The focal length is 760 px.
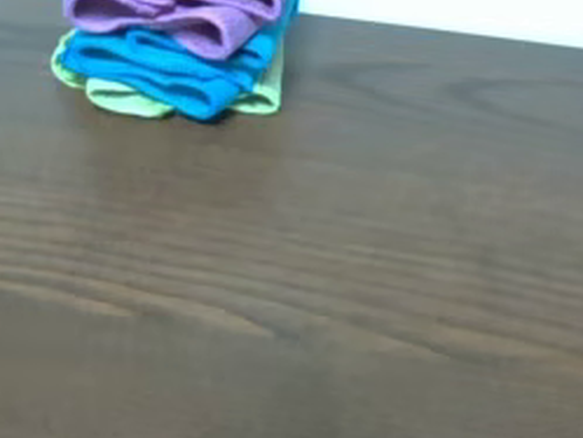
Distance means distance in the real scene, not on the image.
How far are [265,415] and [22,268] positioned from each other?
0.14 m

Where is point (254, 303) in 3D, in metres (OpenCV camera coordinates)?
(-0.017, 0.038, 0.338)

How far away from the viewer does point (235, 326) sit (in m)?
0.33

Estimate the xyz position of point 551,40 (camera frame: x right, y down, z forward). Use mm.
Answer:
(205, -139, 609)

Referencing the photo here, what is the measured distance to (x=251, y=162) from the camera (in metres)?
0.43

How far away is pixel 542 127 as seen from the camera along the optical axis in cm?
48.7

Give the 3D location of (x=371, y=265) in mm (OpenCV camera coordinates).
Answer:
(38, 23, 365)

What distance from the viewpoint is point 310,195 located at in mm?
408

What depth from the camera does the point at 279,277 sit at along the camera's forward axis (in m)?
0.35

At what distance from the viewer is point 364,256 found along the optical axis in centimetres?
37.1

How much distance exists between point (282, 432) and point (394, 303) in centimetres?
9.0

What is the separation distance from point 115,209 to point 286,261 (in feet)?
0.30

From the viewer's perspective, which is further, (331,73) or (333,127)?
(331,73)

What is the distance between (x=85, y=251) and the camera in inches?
14.08

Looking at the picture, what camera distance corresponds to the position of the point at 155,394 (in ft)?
0.96

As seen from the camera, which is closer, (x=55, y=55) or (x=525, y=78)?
(x=55, y=55)

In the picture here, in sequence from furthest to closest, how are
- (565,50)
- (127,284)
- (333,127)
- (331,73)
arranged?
1. (565,50)
2. (331,73)
3. (333,127)
4. (127,284)

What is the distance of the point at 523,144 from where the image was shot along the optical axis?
469mm

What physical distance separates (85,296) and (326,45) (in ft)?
0.97

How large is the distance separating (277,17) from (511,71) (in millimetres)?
196

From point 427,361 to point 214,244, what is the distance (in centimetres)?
11.8

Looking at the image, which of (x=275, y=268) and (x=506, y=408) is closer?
(x=506, y=408)

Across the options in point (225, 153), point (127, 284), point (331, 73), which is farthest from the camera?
point (331, 73)
